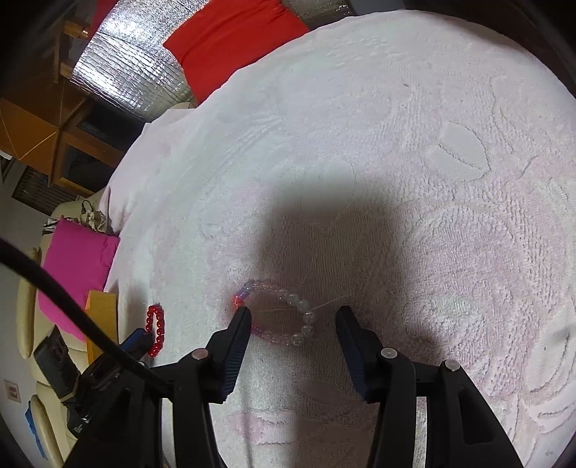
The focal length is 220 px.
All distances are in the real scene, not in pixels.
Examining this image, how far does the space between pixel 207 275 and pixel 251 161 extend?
0.384 feet

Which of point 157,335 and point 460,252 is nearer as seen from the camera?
point 460,252

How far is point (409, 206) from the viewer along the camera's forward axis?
115 mm

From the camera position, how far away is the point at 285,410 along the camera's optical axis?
0.384ft

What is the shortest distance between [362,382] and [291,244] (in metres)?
0.10

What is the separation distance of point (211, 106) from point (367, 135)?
37.9 cm

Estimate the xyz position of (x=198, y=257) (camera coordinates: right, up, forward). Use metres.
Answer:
(-0.090, -0.004, 0.204)

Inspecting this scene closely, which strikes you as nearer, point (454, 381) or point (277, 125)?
point (454, 381)

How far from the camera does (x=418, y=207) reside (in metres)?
0.11

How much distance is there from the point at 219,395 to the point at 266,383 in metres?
0.07

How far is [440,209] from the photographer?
105mm

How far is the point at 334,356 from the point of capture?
114 millimetres

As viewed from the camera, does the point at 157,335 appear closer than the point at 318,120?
No

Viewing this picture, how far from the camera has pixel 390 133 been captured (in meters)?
0.13

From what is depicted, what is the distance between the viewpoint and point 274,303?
14.4 centimetres

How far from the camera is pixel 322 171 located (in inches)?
6.04

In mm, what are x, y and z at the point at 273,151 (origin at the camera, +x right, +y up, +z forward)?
(-16, 94, 188)

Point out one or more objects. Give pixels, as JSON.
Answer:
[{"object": "pale pink-and-clear bracelet", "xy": [281, 313]}]
